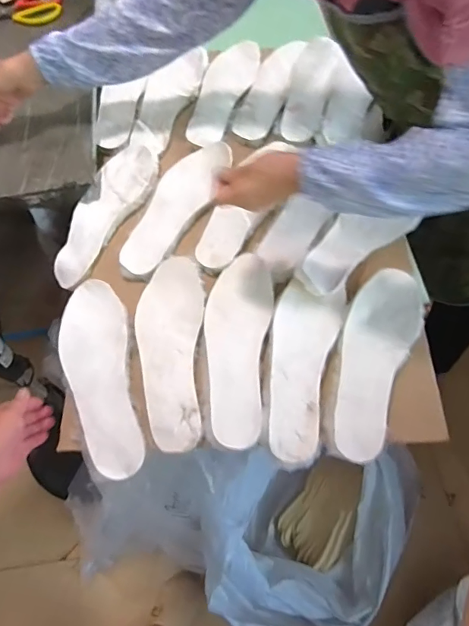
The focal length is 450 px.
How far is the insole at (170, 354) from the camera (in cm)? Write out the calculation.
Edges: (172, 256), (166, 453)
Physical size ≈ 27.2 cm
Size in pixels = √((172 − 166)² + (453 − 256)²) = 197 px
Depth = focal length × physical size ÷ size in pixels = 450 × 27.2 ÷ 197 = 62.1 cm
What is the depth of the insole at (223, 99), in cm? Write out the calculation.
Edges: (249, 41), (192, 144)
Physical size ≈ 22.2 cm
Size in pixels = √((249 − 192)² + (144 − 41)²) = 118 px
Depth = focal length × physical size ÷ size in pixels = 450 × 22.2 ÷ 118 = 84.7 cm
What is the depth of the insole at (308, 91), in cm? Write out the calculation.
Edges: (323, 37), (293, 143)
Physical size ≈ 20.4 cm
Size in pixels = √((323 − 293)² + (143 − 37)²) = 110 px
Depth = focal length × physical size ÷ size in pixels = 450 × 20.4 ÷ 110 = 83.5 cm
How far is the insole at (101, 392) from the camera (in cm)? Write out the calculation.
Edges: (84, 281), (113, 480)
Physical size ≈ 27.5 cm
Size in pixels = √((113 − 84)² + (480 − 281)²) = 201 px
Depth = focal length × physical size ÷ size in pixels = 450 × 27.5 ÷ 201 = 61.6 cm
